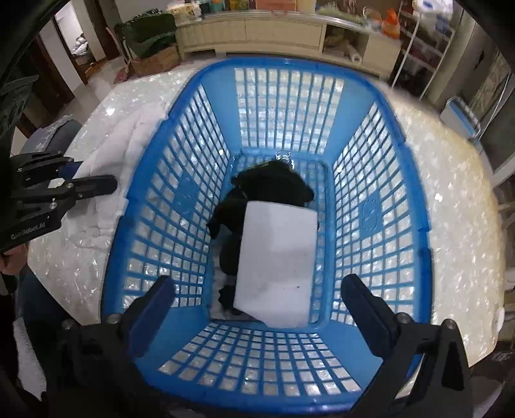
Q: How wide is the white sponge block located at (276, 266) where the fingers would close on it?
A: 0.055 meters.
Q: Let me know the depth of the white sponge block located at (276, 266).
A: 0.139 meters.
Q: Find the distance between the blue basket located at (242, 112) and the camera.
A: 0.205 meters.
